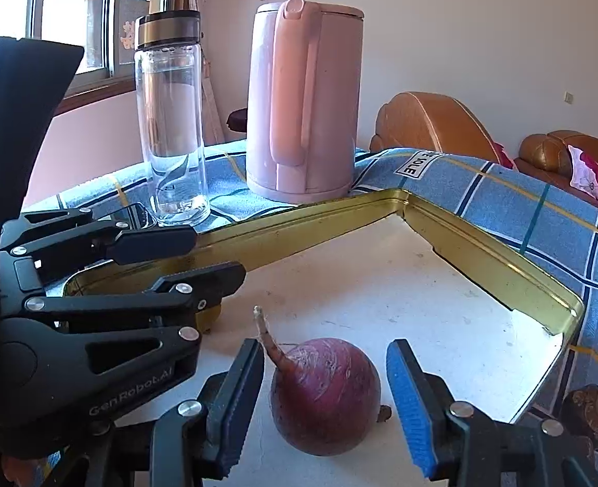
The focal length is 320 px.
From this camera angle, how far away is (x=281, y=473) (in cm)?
11.7

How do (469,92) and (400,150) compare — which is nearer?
(400,150)

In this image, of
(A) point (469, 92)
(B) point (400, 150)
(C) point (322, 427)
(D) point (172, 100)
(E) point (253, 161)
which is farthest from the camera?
(A) point (469, 92)

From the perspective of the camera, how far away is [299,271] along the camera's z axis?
24.1cm

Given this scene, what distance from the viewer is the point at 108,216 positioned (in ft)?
1.002

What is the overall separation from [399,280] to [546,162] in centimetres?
235.2

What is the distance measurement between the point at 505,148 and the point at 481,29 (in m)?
0.983

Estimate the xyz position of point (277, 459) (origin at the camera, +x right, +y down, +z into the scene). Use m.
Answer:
(-0.012, 0.099, 0.123)

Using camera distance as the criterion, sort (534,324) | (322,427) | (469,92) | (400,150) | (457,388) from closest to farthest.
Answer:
(322,427) < (457,388) < (534,324) < (400,150) < (469,92)

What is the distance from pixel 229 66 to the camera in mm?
2150

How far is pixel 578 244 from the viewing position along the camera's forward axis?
0.234 m

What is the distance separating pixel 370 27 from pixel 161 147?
88.39 inches

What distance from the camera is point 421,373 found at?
0.288 ft

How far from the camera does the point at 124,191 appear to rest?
13.63 inches

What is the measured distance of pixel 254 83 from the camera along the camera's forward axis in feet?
1.077

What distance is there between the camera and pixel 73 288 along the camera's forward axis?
0.523 feet

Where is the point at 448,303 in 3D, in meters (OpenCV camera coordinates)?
(0.110, 0.043, 0.214)

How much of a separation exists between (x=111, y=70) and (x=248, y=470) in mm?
1788

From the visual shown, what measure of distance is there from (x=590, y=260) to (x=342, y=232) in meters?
0.258

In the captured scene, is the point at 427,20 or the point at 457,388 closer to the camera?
the point at 457,388

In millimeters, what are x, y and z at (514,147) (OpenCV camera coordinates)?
(1719, -814, 2082)

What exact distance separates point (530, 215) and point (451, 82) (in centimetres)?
224.1
